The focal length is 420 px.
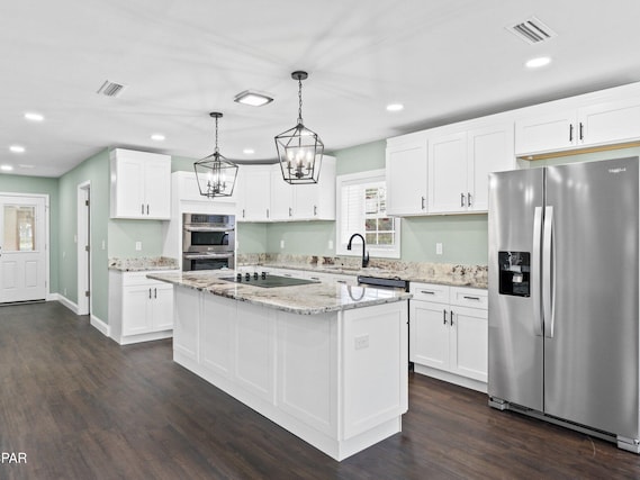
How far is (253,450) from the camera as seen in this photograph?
2.66 m

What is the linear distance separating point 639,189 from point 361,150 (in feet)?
11.0

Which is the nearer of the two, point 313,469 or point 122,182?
point 313,469

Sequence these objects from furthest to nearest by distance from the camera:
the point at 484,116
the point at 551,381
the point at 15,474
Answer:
the point at 484,116, the point at 551,381, the point at 15,474

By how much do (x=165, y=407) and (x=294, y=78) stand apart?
276cm

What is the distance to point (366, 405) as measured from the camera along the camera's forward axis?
8.77ft

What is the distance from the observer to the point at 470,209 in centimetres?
406

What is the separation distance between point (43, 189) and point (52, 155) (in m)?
2.69

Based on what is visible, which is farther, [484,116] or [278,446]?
[484,116]

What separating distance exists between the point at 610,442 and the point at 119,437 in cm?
327

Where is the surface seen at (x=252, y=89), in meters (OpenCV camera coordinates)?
(-0.56, -1.24, 3.43)

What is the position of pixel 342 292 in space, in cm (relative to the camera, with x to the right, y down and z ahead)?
(16, 38, 299)

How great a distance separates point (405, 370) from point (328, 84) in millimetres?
2250

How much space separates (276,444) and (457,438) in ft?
3.98

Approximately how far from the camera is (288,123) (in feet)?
14.7

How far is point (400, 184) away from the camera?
463cm

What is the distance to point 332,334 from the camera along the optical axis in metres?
2.55

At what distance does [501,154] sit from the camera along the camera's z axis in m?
3.84

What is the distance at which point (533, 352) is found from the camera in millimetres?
3120

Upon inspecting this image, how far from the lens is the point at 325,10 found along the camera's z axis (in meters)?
2.26

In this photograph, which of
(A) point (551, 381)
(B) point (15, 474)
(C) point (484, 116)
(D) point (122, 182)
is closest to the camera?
(B) point (15, 474)

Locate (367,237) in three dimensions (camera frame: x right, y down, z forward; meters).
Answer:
(0.62, -0.03, 5.57)
